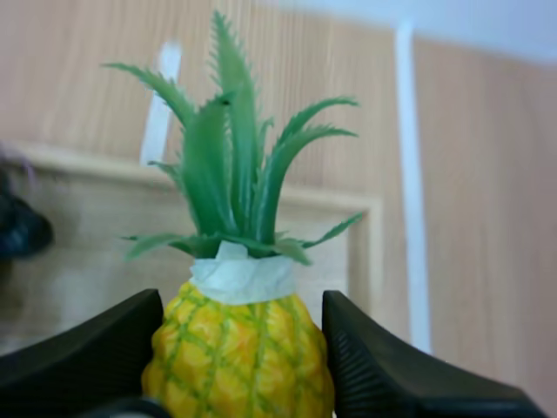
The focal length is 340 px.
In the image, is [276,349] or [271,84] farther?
[271,84]

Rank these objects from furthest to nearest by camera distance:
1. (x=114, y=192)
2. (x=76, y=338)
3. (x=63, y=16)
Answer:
(x=63, y=16) > (x=114, y=192) > (x=76, y=338)

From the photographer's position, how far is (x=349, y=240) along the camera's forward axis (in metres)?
0.178

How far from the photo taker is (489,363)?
0.604 feet

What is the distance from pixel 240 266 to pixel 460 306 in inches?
5.94

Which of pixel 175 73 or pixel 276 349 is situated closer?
pixel 276 349

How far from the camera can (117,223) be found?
15.9 cm

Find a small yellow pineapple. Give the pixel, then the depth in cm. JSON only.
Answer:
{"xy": [239, 357], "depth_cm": 8.5}

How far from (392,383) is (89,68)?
20.5cm

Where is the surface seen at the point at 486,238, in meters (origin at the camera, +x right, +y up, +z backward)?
(0.124, -0.015, -0.202)

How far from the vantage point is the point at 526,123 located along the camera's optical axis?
0.228 meters

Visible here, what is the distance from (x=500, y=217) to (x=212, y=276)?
0.191m

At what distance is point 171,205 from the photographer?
0.542 ft

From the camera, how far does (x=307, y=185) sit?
0.606ft

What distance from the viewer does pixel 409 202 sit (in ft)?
0.647

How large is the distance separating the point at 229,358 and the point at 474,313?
0.163m

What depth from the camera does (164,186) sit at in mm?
167

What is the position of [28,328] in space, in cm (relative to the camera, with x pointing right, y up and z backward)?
(-10.8, -5.0, -14.3)
